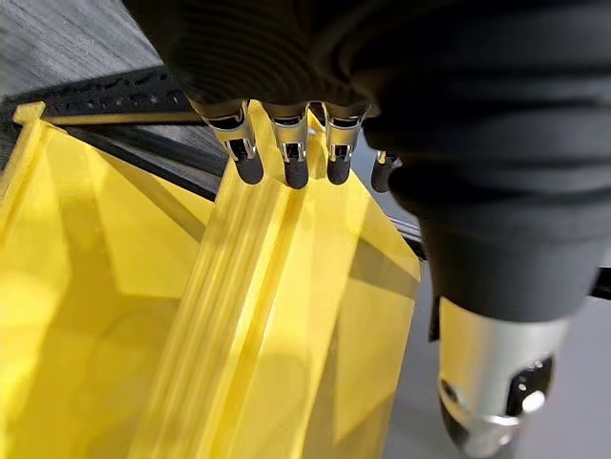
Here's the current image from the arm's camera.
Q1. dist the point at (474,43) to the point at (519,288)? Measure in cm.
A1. My estimate is 4.1 cm.

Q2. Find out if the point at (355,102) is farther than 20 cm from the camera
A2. no

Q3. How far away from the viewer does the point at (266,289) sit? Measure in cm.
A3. Roughly 16.1 cm from the viewpoint.

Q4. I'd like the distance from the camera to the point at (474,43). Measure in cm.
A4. That's 4.2 cm.

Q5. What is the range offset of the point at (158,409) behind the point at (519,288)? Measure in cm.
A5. Roughly 11.6 cm farther from the camera.

